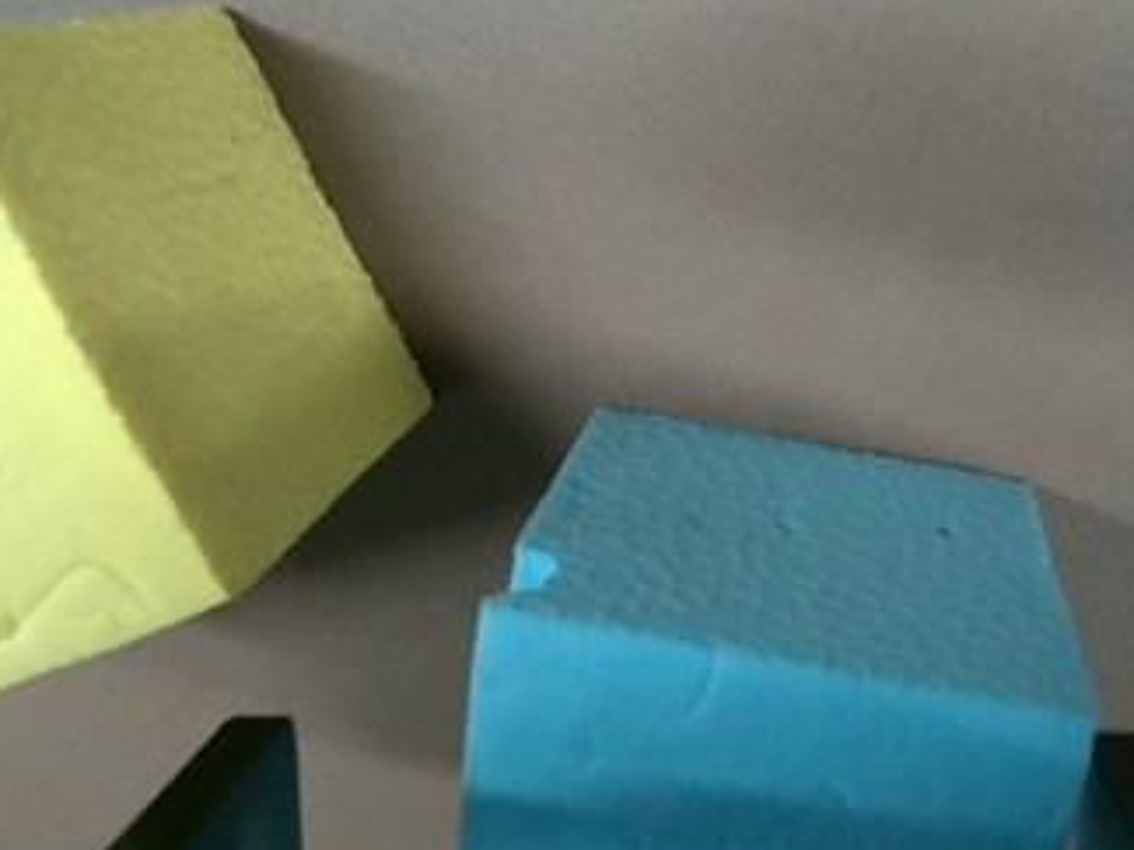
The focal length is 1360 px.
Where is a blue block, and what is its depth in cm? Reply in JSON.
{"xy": [782, 711], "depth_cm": 12.8}
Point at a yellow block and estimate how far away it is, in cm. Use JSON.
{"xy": [19, 337], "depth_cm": 12.6}
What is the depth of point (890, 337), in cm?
17.9
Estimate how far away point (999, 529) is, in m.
0.17
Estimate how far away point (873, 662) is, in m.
0.13
